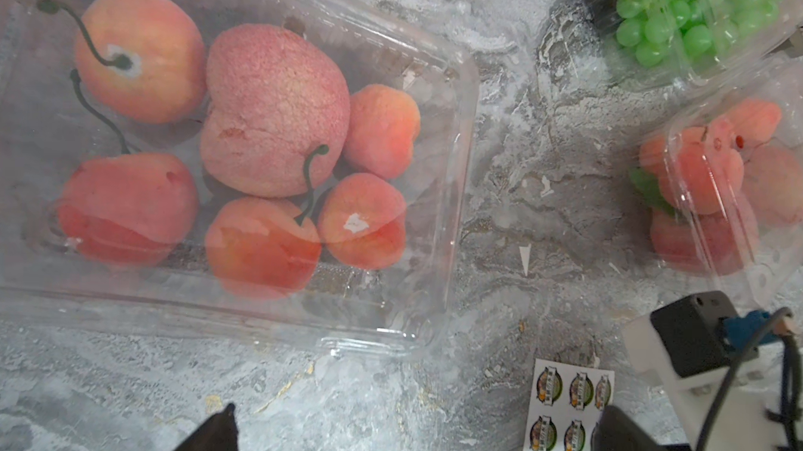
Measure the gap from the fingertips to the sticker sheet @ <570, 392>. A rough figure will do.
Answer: 219 mm
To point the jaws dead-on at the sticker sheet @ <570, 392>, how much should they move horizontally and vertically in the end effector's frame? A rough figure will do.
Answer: 106 mm right, 145 mm down
